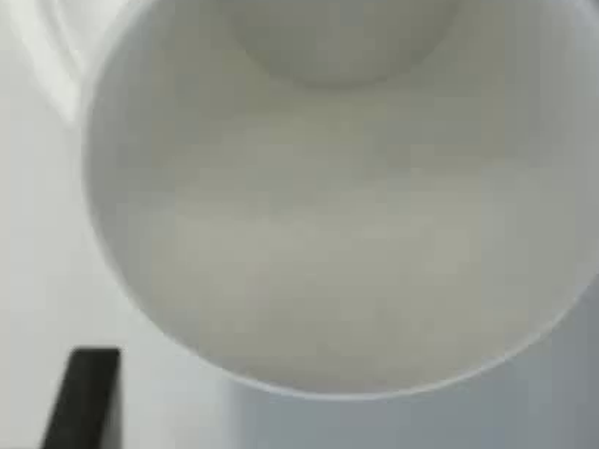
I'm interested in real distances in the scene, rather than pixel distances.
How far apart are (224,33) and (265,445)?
14.1 centimetres

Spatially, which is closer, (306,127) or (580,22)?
(580,22)

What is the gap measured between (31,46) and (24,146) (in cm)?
3.5

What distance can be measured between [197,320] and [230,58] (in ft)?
0.349

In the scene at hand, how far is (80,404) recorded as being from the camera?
0.440 ft

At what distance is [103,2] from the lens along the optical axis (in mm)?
271

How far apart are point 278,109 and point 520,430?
0.138 metres

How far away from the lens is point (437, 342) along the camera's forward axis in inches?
7.64

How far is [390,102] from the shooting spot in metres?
0.279

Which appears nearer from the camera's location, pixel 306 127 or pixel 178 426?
pixel 306 127

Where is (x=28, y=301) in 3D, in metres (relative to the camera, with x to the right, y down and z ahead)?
(-0.082, 0.023, 0.319)

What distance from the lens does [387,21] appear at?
0.905 feet

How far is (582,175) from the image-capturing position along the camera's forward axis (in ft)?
0.607

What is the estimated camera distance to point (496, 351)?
7.38 inches

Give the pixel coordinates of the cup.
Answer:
(352, 215)

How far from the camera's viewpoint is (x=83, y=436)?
12.7cm

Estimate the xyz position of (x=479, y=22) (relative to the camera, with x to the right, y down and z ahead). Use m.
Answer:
(0.042, -0.048, 0.265)
